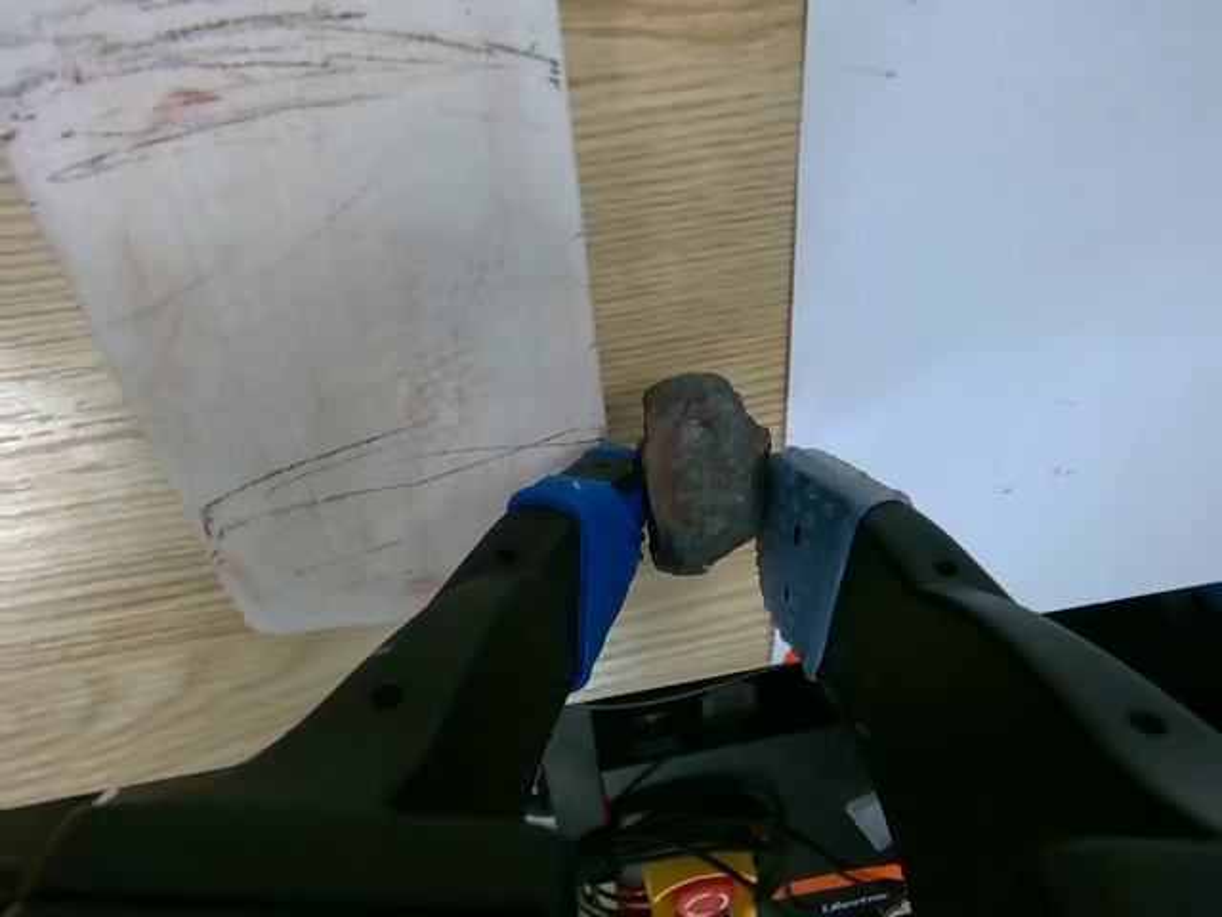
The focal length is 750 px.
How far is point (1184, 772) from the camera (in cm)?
6.8
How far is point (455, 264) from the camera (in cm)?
9.7
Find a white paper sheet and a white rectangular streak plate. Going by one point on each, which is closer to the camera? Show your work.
White paper sheet: pixel (1012, 268), depth ≈ 12.2 cm
White rectangular streak plate: pixel (325, 289), depth ≈ 9.6 cm
Compare the depths: 9.6 < 12.2
Closer: white rectangular streak plate
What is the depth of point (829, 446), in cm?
13.6
